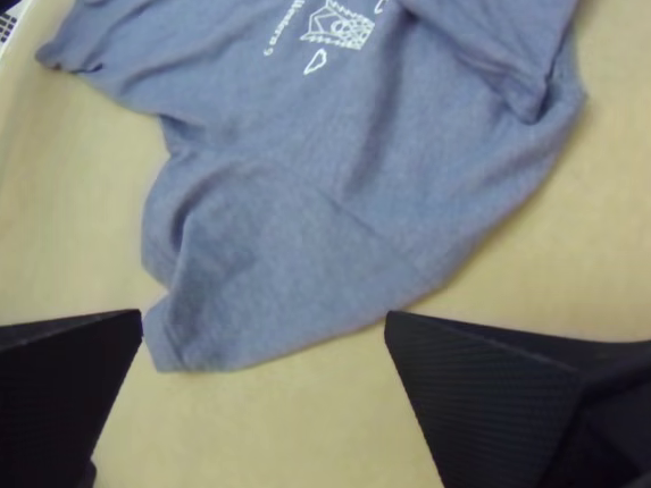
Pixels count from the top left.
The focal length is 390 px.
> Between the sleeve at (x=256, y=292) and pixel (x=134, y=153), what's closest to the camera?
Pretty sure it's the sleeve at (x=256, y=292).
